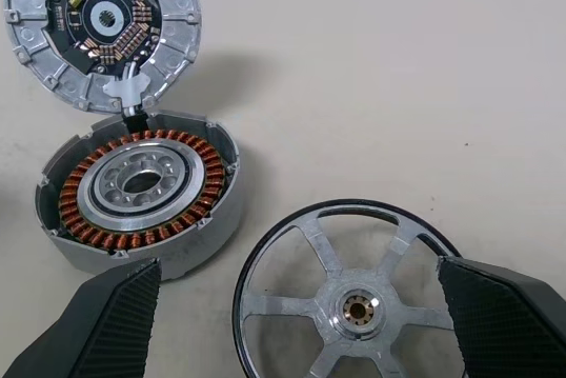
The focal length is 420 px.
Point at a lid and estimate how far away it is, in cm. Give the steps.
Position in the image: (106, 35)
Edges: (12, 41), (199, 41)
Size in pixels = 199 - 12 = 187 px
Real size ≈ 9.0 cm
Depth = focal length * real size / size in pixels = 420 * 9.0 / 187 = 20.2 cm
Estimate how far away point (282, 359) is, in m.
0.159
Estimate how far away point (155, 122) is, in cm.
22.2
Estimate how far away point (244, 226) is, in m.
0.201
